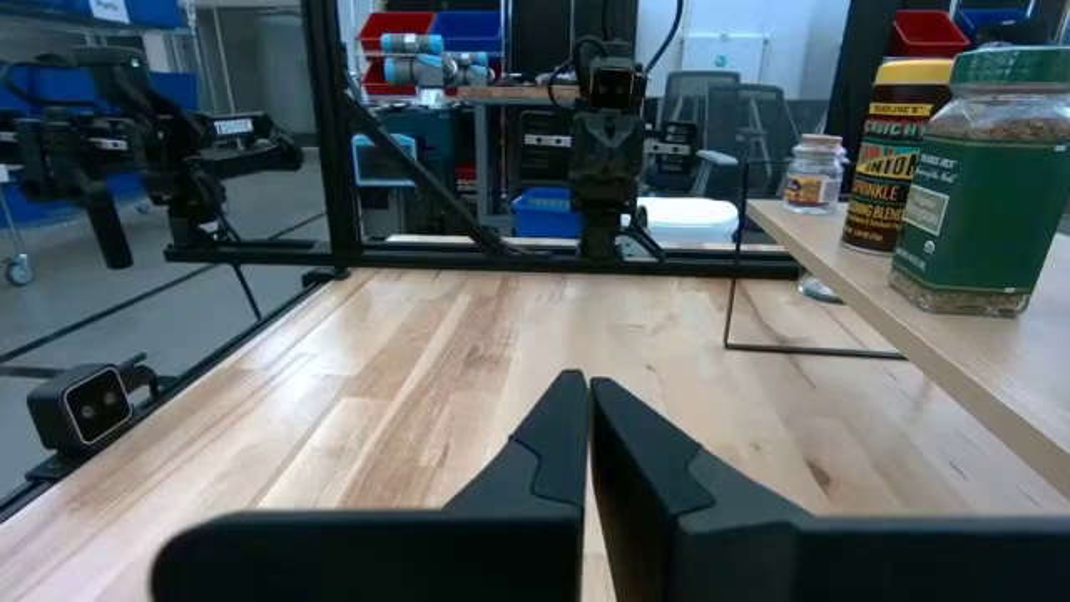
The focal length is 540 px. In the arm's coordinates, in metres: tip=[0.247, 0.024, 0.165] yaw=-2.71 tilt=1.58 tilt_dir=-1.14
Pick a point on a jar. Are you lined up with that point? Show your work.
Jar: at (990, 191)
Going straight down, the gripper lands: below the image
Offset right in the image ≈ 0.171 m
Offset up in the image ≈ 0.124 m
Image right, in the arm's axes = (cos(yaw), sin(yaw)) = (cos(-2.71), sin(-2.71)) = (-0.908, -0.418)
Image up, in the arm's axes = (-sin(yaw), cos(yaw)) = (0.418, -0.908)
Move = offset right · image right + offset up · image up = 0.171 · (-0.908, -0.418) + 0.124 · (0.418, -0.908) = (-0.103, -0.184) m
Goal = tip + move = (0.247, 0.024) + (-0.103, -0.184) = (0.144, -0.160) m
Length of the move = √((-0.103)² + (-0.184)²) = 0.211 m
Lined up (within 0.02 m)? 0.211 ≥ 0.02, so no
